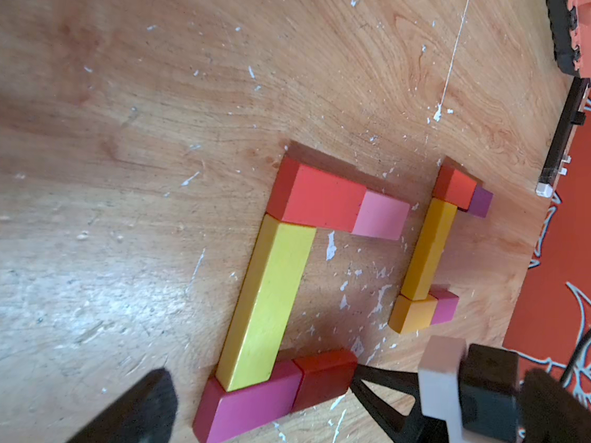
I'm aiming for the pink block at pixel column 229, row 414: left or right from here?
left
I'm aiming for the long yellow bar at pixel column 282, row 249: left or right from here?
left
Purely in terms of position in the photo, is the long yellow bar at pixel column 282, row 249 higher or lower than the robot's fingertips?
higher
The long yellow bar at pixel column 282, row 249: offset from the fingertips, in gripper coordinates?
3.4 centimetres left, 2.6 centimetres down and 9.2 centimetres forward
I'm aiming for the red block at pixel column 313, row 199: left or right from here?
left
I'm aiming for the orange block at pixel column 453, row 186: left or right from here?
right
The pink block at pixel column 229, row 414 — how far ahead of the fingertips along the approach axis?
around 5.6 centimetres
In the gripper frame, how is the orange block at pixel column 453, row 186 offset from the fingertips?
9.8 centimetres right, 5.7 centimetres down and 22.4 centimetres forward
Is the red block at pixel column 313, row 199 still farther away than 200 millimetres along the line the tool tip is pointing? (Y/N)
N
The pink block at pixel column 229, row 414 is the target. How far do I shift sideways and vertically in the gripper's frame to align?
6.3 centimetres left and 10.1 centimetres down
